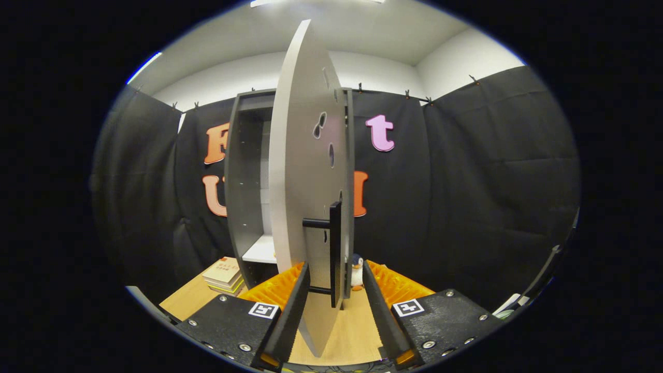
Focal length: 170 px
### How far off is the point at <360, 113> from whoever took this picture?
1044 mm

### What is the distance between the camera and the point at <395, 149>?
1069 mm

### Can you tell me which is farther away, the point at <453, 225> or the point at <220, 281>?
the point at <453, 225>

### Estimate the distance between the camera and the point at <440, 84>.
952 mm

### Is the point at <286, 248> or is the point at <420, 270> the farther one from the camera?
the point at <420, 270>

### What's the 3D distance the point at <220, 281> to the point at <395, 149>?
1310 mm

